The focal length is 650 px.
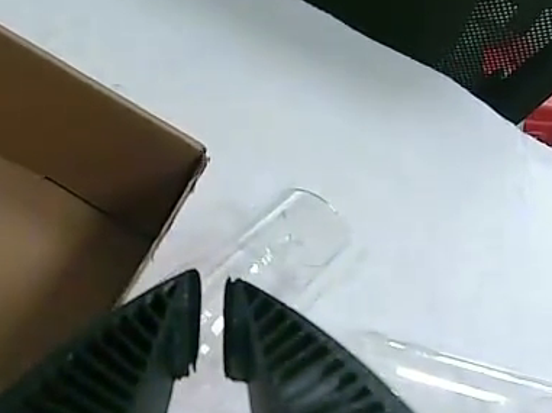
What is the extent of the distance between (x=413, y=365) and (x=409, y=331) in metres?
0.016

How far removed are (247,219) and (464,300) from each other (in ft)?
0.355

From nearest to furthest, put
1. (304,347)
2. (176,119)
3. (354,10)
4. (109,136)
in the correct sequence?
(304,347) → (109,136) → (176,119) → (354,10)

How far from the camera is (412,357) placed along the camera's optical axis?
269 millimetres

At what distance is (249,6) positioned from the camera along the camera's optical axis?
0.395 m

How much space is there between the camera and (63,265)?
0.222m

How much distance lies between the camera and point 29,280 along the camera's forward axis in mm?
214

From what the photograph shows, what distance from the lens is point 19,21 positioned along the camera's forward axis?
11.73 inches

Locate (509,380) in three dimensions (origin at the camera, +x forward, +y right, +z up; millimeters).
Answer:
(284, 99, -74)

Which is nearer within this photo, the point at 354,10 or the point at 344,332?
the point at 344,332

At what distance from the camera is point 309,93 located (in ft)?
1.186

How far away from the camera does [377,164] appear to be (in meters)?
0.346

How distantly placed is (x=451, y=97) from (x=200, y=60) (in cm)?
17.5

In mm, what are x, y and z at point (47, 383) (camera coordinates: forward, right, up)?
(100, -36, -27)

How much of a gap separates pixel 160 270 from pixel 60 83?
3.01 inches

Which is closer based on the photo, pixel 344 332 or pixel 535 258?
pixel 344 332

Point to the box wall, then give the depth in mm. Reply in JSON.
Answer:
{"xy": [39, 121], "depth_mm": 224}

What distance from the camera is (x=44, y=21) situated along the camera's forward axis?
0.305 m
